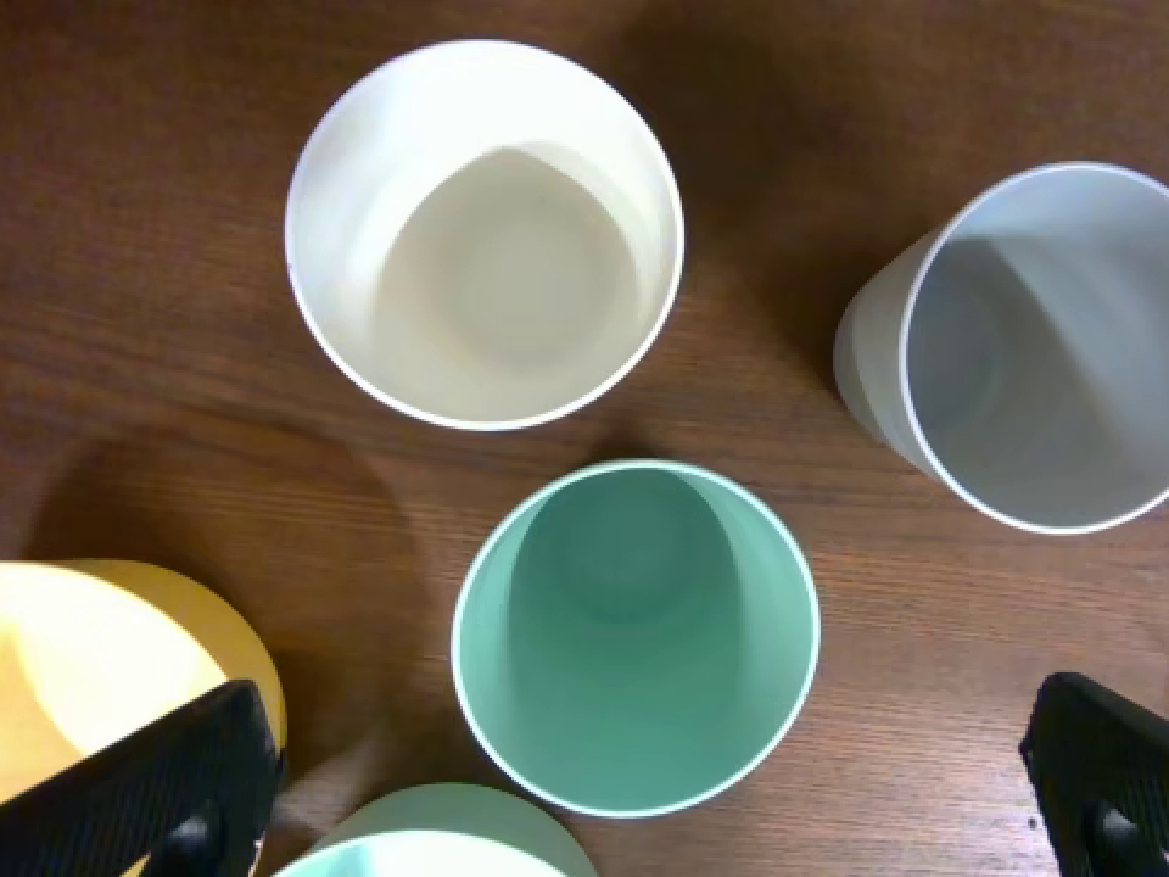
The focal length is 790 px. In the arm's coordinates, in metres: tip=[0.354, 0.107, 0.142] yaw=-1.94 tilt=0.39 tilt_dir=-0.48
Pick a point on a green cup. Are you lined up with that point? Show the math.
Green cup: at (639, 607)
Going straight down, the gripper lands at: (633, 516)
Error right in the image ≈ 0.002 m
Error up in the image ≈ -0.029 m
Image right, in the arm's axes = (cos(yaw), sin(yaw)) = (cos(-1.94), sin(-1.94)) = (-0.361, -0.933)
Image up, in the arm's axes = (-sin(yaw), cos(yaw)) = (0.933, -0.361)
Move = error right × image right + error up × image up = 0.002 × (-0.361, -0.933) + (-0.029) × (0.933, -0.361) = (-0.028, 0.009) m
New position = tip + move = (0.354, 0.107) + (-0.028, 0.009) = (0.326, 0.116) m
Distance to move = √((-0.028)² + 0.009²) = 0.029 m
Lined up (within 0.02 m)? 0.029 ≥ 0.02, so no
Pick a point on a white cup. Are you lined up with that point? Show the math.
White cup: at (1043, 332)
Going straight down, the gripper lands at: (633, 516)
Error right in the image ≈ 0.118 m
Error up in the image ≈ 0.056 m
Image right, in the arm's axes = (cos(yaw), sin(yaw)) = (cos(-1.94), sin(-1.94)) = (-0.361, -0.933)
Image up, in the arm's axes = (-sin(yaw), cos(yaw)) = (0.933, -0.361)
Move = error right × image right + error up × image up = 0.118 × (-0.361, -0.933) + 0.056 × (0.933, -0.361) = (0.010, -0.130) m
New position = tip + move = (0.354, 0.107) + (0.010, -0.130) = (0.364, -0.023) m
Distance to move = √(0.010² + (-0.130)²) = 0.130 m
Lined up (within 0.02 m)? 0.130 ≥ 0.02, so no
